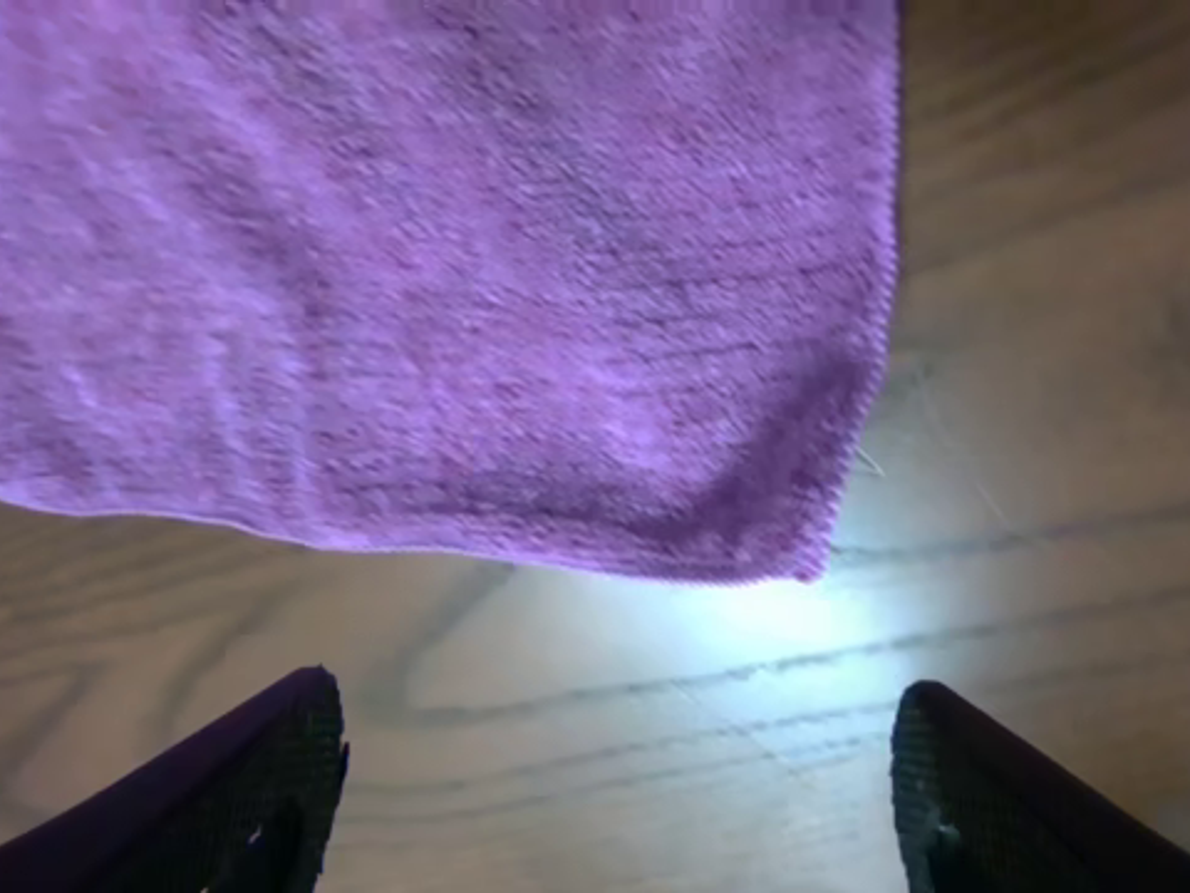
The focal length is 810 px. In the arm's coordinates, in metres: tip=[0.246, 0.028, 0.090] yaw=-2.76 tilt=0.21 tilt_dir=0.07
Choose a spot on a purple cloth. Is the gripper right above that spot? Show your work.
Purple cloth: pixel (355, 274)
Going straight down, the gripper lands at: (703, 447)
Error right in the image ≈ -0.085 m
Error up in the image ≈ 0.035 m
Image right, in the arm's axes = (cos(yaw), sin(yaw)) = (cos(-2.76), sin(-2.76)) = (-0.928, -0.372)
Image up, in the arm's axes = (-sin(yaw), cos(yaw)) = (0.372, -0.928)
Move = error right * image right + error up * image up = -0.085 * (-0.928, -0.372) + 0.035 * (0.372, -0.928) = (0.092, -0.001) m
Target = tip + move = (0.246, 0.028) + (0.092, -0.001) = (0.338, 0.027) m
Distance to move = sqrt(0.092^2 + (-0.001)^2) = 0.092 m
Lined up (within 0.02 m)? 0.092 >= 0.02, so no
